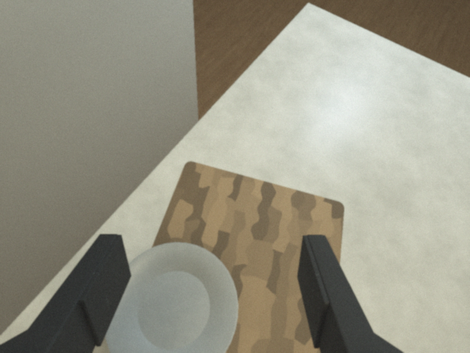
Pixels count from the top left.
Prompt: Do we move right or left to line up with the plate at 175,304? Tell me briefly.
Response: Left, I think.

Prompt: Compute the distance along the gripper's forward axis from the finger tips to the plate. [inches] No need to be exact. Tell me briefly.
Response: Still 6 inches.

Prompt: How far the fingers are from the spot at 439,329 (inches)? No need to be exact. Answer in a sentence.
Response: The gap is 16 inches.

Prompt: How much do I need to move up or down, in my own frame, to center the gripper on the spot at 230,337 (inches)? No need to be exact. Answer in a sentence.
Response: It's 9 inches down.

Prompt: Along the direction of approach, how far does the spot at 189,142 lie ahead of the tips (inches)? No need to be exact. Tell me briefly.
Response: 14 inches forward.

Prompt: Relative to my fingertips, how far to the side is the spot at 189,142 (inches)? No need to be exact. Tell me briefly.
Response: Looks like 3 inches left.

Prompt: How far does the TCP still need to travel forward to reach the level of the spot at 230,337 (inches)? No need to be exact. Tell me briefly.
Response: Still 5 inches.

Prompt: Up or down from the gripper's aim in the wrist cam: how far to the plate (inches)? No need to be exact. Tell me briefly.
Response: 9 inches down in the tool frame.

